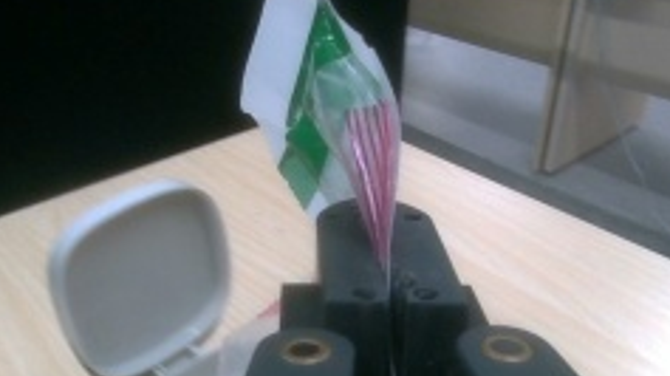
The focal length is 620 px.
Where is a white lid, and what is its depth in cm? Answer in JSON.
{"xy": [137, 261], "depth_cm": 24.2}
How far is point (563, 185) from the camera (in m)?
1.918
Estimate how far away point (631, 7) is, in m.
1.594
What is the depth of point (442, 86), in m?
2.629
